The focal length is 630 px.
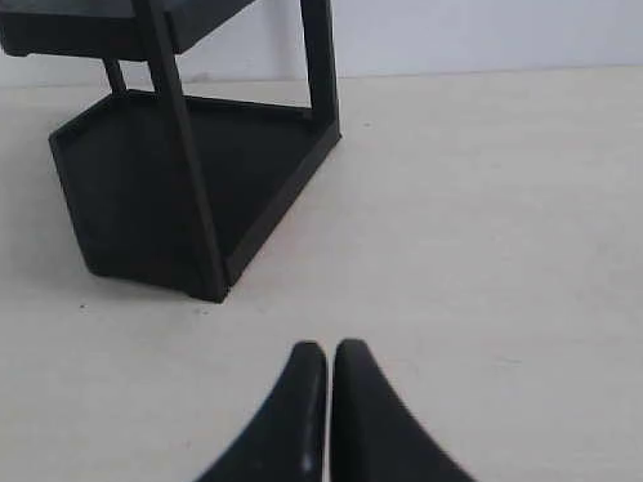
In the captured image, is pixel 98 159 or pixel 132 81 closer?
pixel 98 159

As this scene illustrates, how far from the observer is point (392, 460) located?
0.256ft

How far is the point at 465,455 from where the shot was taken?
0.303 meters

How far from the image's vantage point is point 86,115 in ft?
1.933

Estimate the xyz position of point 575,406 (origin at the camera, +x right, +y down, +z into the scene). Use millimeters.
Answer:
(126, 82, 319)

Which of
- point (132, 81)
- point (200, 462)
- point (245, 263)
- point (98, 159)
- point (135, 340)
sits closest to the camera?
point (200, 462)

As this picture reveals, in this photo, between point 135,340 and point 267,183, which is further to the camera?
point 267,183

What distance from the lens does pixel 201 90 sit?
0.690 metres

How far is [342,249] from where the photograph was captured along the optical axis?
437mm

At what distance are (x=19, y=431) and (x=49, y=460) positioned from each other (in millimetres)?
29

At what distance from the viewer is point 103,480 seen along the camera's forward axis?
12.27 inches

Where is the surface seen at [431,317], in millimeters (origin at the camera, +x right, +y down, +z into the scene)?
(65, 45, 378)

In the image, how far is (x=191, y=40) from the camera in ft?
1.058

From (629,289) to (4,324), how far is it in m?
0.385

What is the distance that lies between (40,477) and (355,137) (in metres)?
0.365

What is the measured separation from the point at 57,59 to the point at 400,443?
73.0 centimetres

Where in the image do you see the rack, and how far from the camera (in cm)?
(170, 129), 34.1 cm

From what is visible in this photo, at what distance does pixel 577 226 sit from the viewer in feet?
1.424
